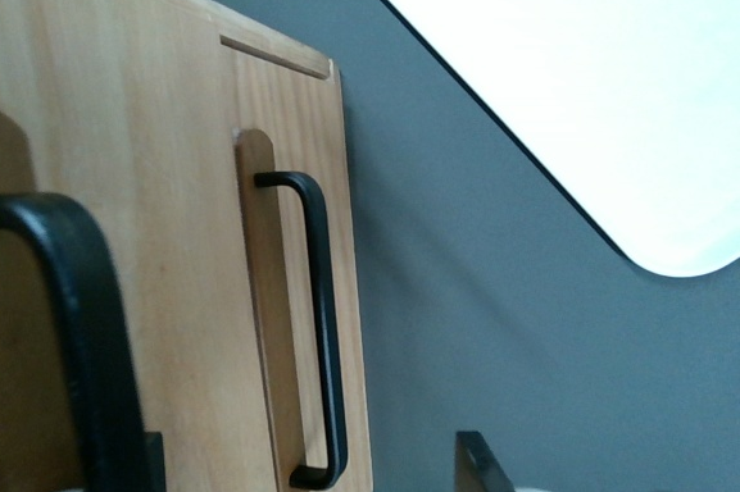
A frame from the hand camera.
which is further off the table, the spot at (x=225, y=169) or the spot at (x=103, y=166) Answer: The spot at (x=103, y=166) is higher.
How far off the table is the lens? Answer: The camera is at 342mm.
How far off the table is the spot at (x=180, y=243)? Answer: Its height is 193mm.
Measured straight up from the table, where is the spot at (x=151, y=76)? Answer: It's 194mm up.
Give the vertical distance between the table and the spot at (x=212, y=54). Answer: Its height is 152mm.
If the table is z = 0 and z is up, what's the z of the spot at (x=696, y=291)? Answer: It's 0mm up.
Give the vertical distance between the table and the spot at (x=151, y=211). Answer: Its height is 206mm.
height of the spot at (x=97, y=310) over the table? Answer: It's 274mm up.
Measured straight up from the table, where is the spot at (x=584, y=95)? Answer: It's 0mm up.
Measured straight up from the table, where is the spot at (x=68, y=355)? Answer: Its height is 280mm.
